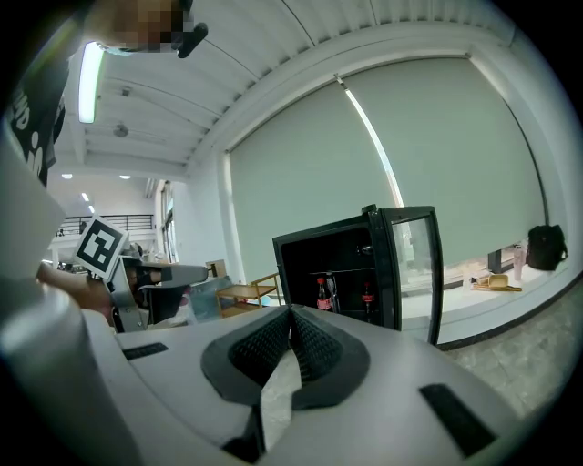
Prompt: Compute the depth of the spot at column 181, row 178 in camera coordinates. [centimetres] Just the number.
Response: 216.4

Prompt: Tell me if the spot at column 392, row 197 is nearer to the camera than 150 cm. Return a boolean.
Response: True

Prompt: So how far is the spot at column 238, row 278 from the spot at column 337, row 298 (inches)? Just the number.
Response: 51.4

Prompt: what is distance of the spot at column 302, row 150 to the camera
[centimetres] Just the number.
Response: 119.9

